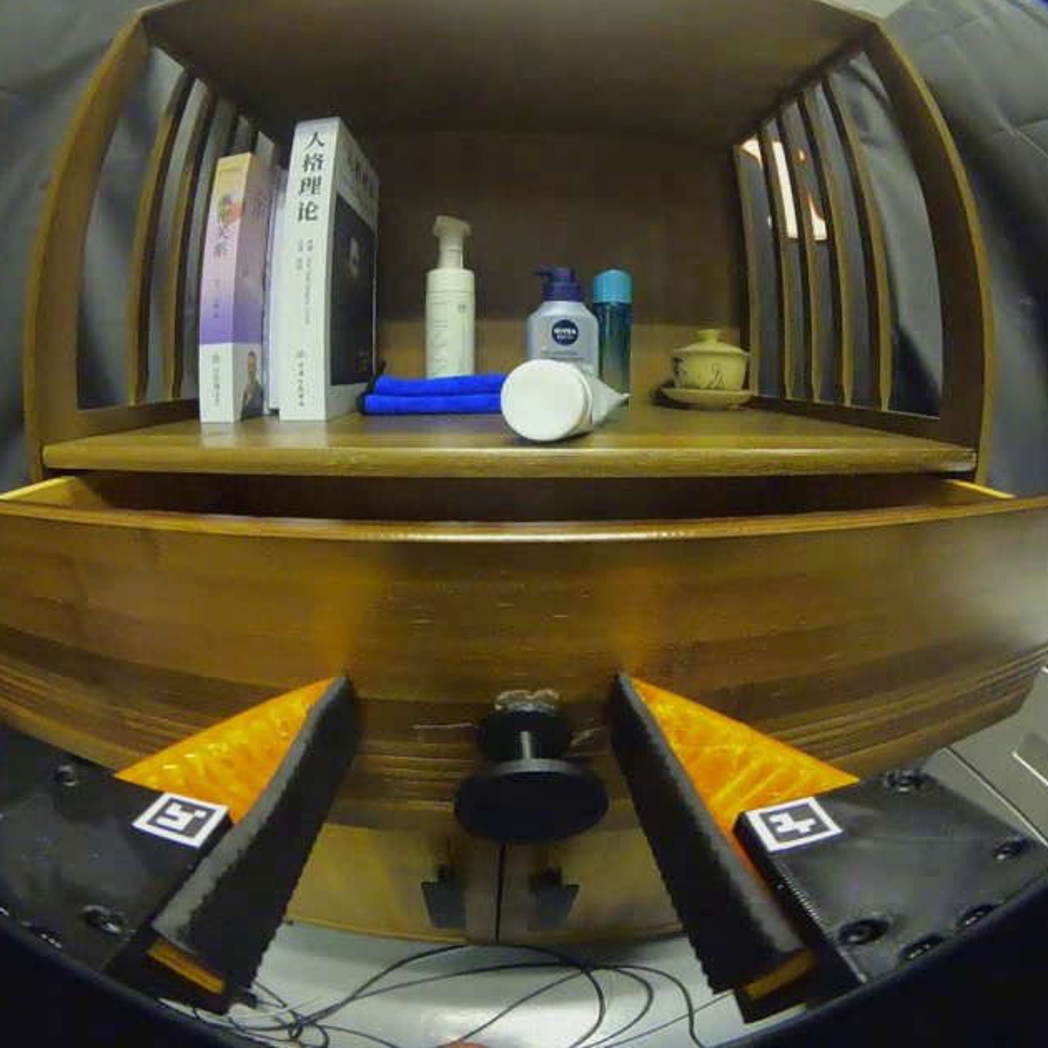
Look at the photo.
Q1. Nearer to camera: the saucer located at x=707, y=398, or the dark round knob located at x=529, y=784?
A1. the dark round knob

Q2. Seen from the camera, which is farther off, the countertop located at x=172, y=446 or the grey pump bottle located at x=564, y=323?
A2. the grey pump bottle

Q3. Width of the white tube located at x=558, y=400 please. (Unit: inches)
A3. about 1.7 in

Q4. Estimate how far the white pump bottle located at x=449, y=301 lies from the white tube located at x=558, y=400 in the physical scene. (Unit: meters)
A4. about 0.261 m

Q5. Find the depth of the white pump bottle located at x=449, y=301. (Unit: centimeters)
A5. about 43.9 cm

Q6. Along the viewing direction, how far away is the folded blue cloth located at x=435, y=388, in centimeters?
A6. about 39.5 cm

